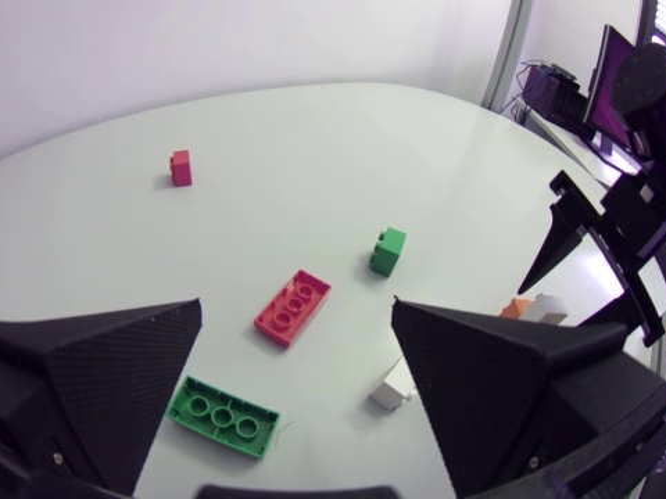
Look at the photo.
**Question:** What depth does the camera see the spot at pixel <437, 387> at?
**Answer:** The spot at pixel <437, 387> appears at a camera distance of 8.1 centimetres.

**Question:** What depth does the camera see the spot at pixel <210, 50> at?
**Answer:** The spot at pixel <210, 50> appears at a camera distance of 47.6 centimetres.

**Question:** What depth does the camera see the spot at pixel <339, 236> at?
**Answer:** The spot at pixel <339, 236> appears at a camera distance of 31.9 centimetres.

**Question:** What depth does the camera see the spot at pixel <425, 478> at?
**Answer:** The spot at pixel <425, 478> appears at a camera distance of 16.9 centimetres.

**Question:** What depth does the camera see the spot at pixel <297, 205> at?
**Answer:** The spot at pixel <297, 205> appears at a camera distance of 33.9 centimetres.

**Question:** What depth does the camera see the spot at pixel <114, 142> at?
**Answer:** The spot at pixel <114, 142> appears at a camera distance of 37.2 centimetres.

